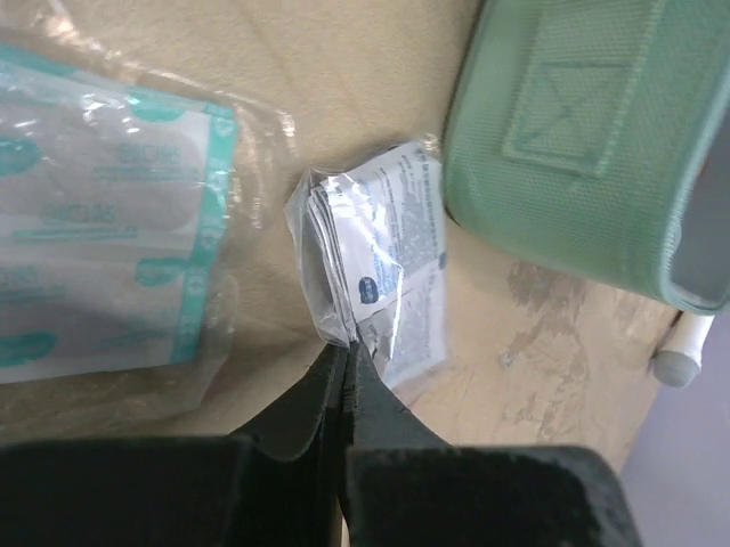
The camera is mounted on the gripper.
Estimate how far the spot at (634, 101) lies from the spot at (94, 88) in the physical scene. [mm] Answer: 132 mm
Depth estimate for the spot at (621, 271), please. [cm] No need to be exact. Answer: 14 cm
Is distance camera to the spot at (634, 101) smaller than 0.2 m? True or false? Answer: true
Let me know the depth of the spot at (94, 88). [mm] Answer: 91 mm
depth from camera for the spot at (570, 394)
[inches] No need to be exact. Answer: 15 in
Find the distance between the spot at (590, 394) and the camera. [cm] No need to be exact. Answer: 42 cm
